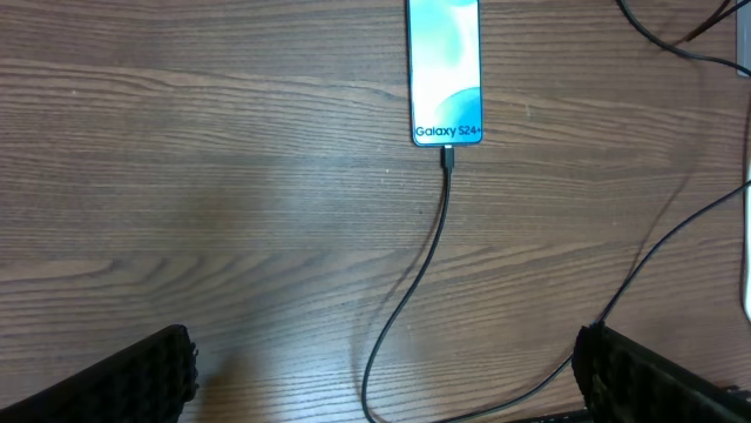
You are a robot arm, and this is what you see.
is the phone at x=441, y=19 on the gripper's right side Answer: Yep
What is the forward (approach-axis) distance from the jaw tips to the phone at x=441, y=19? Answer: 0.346m
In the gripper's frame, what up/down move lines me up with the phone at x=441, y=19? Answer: 0.078m up
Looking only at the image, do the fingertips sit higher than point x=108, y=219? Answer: Nope
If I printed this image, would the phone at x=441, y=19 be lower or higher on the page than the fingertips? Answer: Higher
